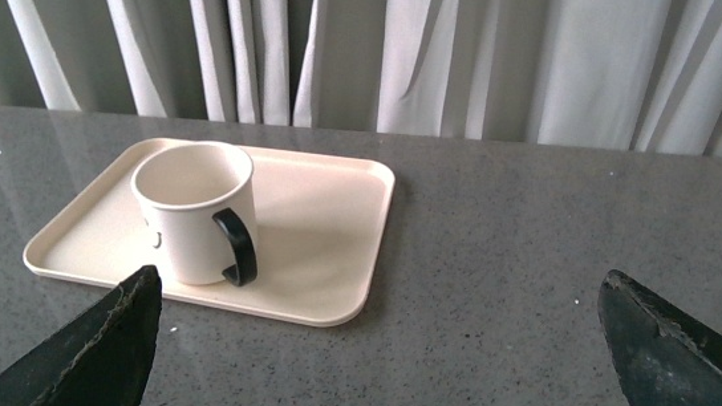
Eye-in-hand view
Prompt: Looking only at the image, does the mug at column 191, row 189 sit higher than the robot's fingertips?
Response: yes

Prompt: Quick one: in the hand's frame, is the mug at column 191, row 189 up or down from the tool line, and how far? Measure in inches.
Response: down 7.0

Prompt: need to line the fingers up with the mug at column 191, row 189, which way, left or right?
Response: left

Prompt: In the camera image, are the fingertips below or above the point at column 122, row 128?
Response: below

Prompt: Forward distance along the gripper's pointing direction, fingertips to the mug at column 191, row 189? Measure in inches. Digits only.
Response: 12.2

